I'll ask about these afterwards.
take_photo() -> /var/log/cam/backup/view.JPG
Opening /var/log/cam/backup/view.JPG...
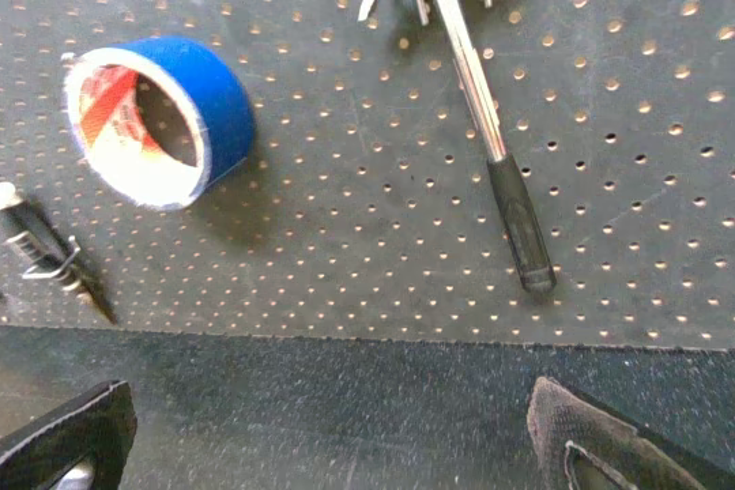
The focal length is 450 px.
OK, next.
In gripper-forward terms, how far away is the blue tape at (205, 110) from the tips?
Approximately 6.4in.
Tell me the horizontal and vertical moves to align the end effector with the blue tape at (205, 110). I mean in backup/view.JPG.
2.7in left / 1.1in up.
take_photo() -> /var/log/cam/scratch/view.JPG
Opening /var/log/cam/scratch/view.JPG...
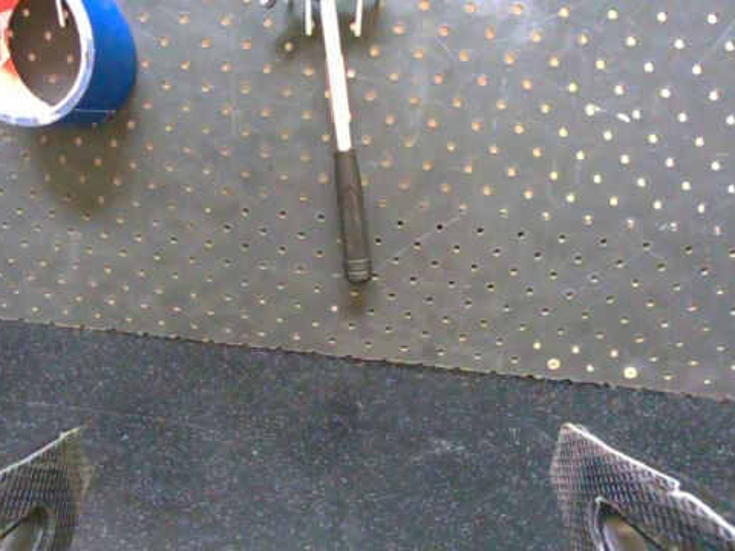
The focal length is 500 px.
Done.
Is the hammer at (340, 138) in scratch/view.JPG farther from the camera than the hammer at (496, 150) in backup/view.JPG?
Yes.
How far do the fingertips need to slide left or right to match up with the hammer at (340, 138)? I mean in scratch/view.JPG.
0.3in right.
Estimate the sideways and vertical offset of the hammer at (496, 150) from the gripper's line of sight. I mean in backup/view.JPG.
3.2in right / 0.4in up.
